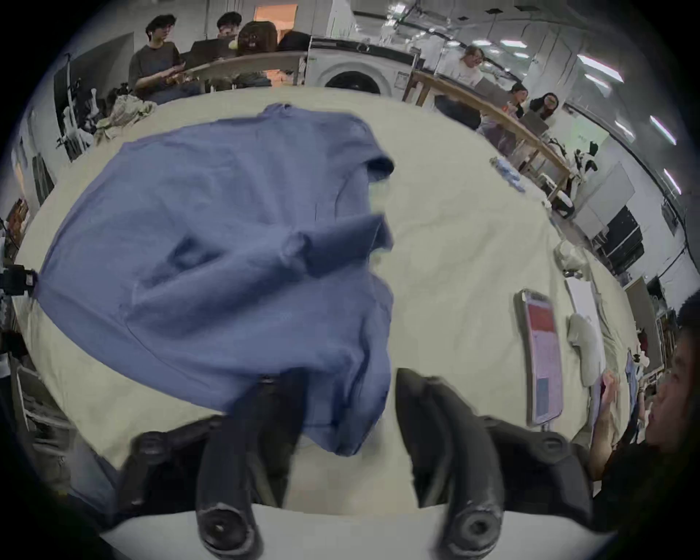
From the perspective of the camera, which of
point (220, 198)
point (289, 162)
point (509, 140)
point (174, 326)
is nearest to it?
point (174, 326)

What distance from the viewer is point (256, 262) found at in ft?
0.388

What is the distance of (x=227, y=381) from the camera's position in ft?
0.326

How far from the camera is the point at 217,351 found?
103 millimetres

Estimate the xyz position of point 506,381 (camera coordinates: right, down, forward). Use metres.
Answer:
(0.150, 0.097, 0.146)

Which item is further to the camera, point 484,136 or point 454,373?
point 484,136

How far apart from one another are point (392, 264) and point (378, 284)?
40 millimetres

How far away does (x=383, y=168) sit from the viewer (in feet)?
0.794

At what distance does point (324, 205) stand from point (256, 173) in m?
0.098

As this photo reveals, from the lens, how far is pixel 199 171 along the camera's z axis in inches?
7.76

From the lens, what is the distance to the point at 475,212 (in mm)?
262

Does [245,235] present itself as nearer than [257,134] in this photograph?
Yes

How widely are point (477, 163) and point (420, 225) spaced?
369mm

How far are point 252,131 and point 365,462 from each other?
17.34 inches

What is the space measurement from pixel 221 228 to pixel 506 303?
0.304m

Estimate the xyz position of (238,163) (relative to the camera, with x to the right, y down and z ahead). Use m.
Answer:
(-0.142, -0.148, 0.212)

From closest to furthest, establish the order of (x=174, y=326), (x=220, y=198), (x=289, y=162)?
(x=174, y=326)
(x=220, y=198)
(x=289, y=162)

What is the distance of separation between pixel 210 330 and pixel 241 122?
380 millimetres

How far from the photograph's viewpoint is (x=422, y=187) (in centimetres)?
25.9

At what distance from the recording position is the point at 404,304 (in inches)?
6.59

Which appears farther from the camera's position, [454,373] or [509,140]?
[509,140]

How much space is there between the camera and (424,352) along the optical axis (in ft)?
0.491

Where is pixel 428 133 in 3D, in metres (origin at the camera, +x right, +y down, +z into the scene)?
(0.200, -0.372, 0.416)
